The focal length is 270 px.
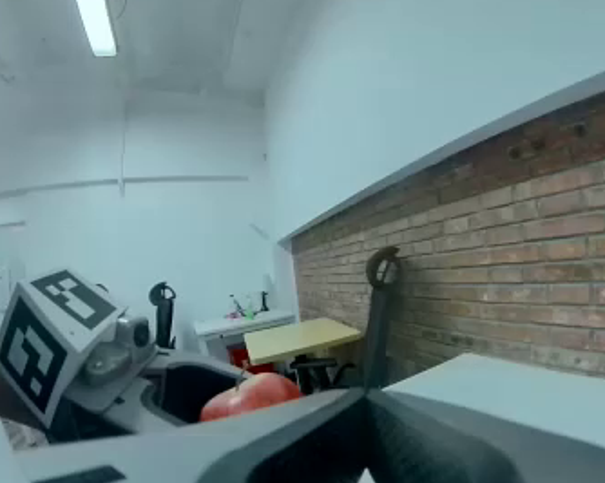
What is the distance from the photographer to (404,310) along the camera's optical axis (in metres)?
1.067

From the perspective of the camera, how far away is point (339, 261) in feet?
5.381

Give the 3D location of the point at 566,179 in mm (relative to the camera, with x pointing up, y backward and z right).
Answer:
(163, -447, 604)

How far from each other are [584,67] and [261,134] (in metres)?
2.783

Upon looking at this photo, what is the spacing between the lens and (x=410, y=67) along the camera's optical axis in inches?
30.62

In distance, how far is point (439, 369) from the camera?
0.688 meters

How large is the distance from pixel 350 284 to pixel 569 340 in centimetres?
114.6

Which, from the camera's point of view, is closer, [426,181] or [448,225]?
[448,225]

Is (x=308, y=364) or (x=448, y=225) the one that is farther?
(x=308, y=364)

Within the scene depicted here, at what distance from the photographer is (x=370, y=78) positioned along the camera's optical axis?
1002 mm

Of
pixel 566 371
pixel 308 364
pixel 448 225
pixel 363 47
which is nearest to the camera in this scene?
pixel 566 371

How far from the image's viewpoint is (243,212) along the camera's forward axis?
2632 mm

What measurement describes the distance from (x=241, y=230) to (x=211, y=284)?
55.5 centimetres

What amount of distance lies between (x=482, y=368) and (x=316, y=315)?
154.7 centimetres

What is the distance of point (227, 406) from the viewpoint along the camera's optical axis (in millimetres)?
164

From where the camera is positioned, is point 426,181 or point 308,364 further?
point 308,364

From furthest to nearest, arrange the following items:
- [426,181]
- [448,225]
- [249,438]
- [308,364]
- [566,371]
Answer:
[308,364], [426,181], [448,225], [566,371], [249,438]

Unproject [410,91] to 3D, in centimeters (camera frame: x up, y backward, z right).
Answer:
(50.0, -78.8, 32.5)

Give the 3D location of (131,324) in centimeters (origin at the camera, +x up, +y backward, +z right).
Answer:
(-6.0, -20.1, -13.4)

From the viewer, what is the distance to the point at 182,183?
8.306 feet

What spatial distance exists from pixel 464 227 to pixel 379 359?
1.705ft

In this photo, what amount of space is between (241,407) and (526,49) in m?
0.782

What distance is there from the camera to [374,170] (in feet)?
3.337
